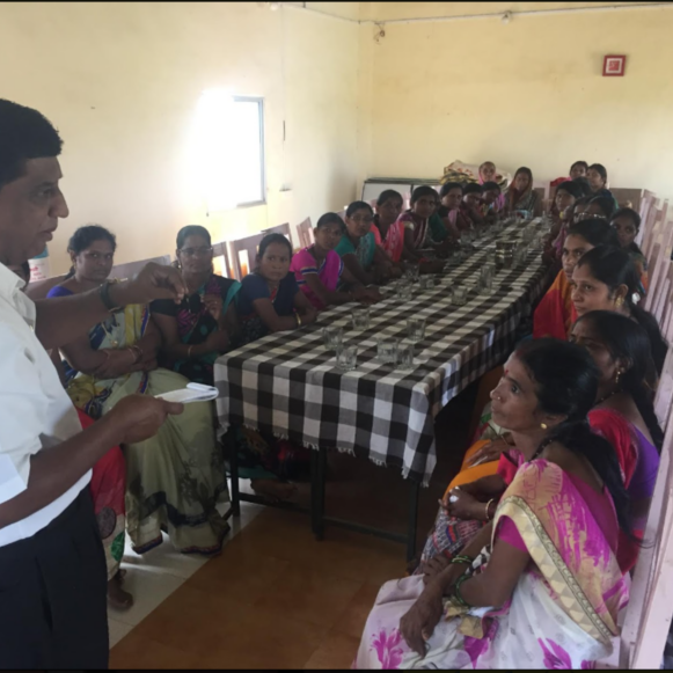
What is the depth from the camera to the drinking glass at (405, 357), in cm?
182.5
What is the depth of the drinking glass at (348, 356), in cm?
181.9
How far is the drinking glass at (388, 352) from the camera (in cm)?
185.2
